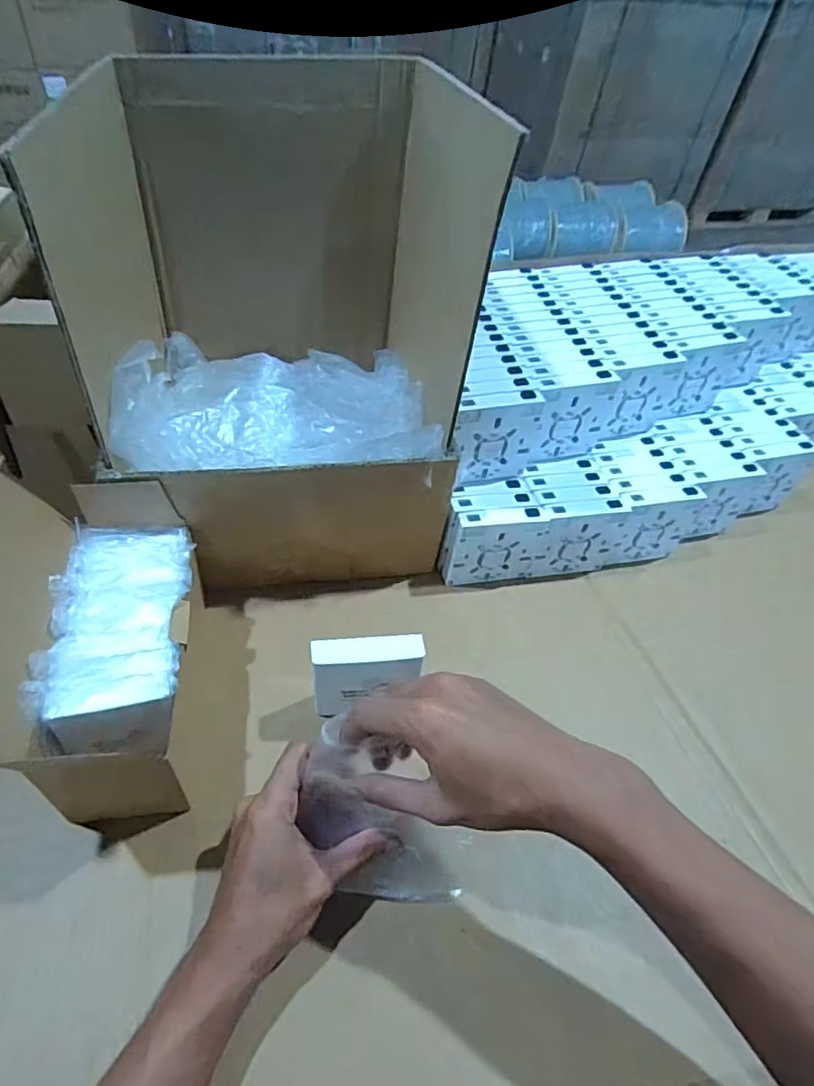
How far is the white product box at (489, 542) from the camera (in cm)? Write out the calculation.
Edges: (443, 556), (551, 546)
True span ≈ 10.8 cm
Span in pixels = √((551 - 443)² + (556 - 546)²) = 108 px
Focal length ≈ 560 px
Depth = focal length · true span / span in pixels = 560 · 10.8 / 108 = 56.0 cm
